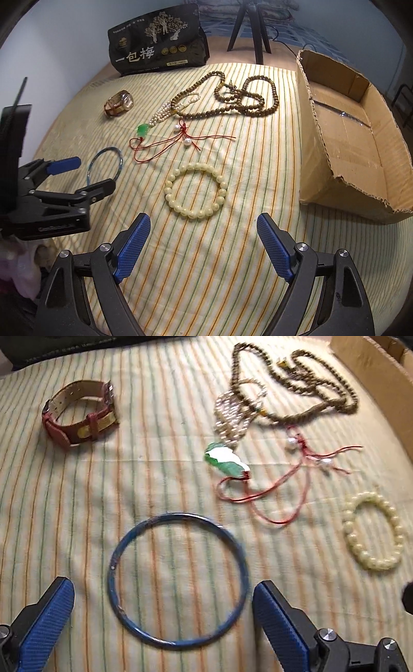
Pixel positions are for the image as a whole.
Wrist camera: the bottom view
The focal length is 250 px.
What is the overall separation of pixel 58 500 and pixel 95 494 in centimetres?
2.4

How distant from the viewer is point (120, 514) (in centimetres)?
12.9

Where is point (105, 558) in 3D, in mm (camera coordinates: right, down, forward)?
(-51, 28, 118)

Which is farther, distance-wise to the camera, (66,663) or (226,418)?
(226,418)

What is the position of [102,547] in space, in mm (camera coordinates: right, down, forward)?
(-54, 23, 120)

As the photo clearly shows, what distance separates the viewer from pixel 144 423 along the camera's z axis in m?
0.163

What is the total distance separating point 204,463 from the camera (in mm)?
151

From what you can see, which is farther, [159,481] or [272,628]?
[159,481]

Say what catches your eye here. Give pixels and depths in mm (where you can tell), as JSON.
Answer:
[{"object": "blue bangle", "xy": [178, 517]}, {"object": "brown-strap watch", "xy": [78, 413], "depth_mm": 164}]

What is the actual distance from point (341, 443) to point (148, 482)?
0.153 m

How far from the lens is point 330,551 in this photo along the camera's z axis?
132mm

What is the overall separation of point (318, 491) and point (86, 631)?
0.511 feet

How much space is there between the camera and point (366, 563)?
13.0 centimetres

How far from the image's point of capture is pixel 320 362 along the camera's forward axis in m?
0.245

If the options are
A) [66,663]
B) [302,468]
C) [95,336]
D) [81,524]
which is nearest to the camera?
[66,663]

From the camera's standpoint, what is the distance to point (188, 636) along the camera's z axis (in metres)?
0.106

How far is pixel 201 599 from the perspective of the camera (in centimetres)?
11.5

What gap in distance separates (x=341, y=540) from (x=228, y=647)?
9.0 centimetres
